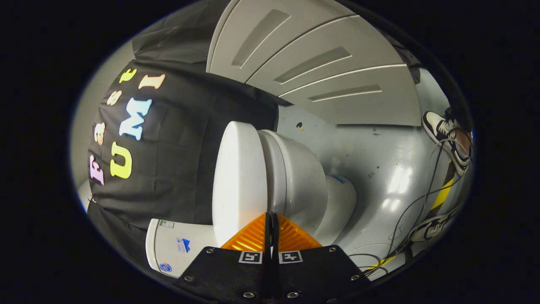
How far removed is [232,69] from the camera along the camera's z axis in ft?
0.917

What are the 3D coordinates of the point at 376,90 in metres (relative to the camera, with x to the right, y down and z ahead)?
(0.224, -0.168, 0.203)

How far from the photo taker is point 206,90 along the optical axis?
2.954 feet

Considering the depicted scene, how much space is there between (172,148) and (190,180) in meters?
0.310

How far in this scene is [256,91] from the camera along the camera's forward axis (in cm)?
105.2

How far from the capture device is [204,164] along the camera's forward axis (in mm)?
944

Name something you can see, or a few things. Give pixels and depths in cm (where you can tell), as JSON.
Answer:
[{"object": "glossy grey floor", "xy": [379, 169], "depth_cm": 37.3}, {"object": "toilet", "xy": [291, 177]}, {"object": "black cloth wall", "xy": [177, 169], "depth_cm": 85.6}, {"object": "cistern", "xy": [177, 249]}]

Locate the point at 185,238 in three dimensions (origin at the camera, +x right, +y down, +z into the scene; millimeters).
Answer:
(-314, 330, 333)

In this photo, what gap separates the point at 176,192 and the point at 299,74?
44.91 inches

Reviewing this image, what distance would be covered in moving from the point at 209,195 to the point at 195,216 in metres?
0.264

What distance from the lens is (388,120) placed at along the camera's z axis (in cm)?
30.7

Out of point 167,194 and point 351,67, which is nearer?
point 351,67

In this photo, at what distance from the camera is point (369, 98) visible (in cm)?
24.6

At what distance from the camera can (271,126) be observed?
114.2 centimetres

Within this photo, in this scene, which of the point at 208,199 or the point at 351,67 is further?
the point at 208,199

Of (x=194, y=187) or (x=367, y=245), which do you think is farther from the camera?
(x=194, y=187)

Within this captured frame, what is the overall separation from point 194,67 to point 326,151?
1.238 meters

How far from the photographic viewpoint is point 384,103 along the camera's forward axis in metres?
0.232
